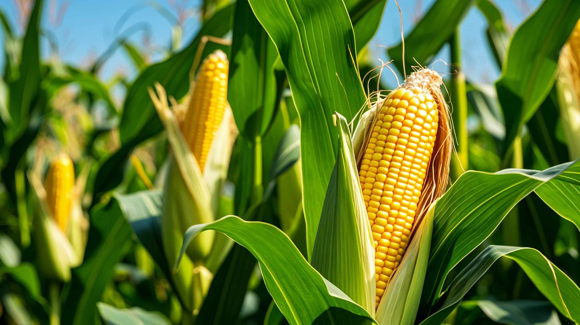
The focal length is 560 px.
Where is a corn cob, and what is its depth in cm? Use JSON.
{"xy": [401, 166], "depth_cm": 42.5}
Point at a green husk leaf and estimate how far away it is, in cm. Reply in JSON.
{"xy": [346, 229], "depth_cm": 38.9}
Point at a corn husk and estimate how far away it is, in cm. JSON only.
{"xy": [191, 195], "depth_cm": 59.2}
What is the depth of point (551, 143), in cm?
64.5
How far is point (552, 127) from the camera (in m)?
0.649
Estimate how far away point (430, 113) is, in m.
0.436
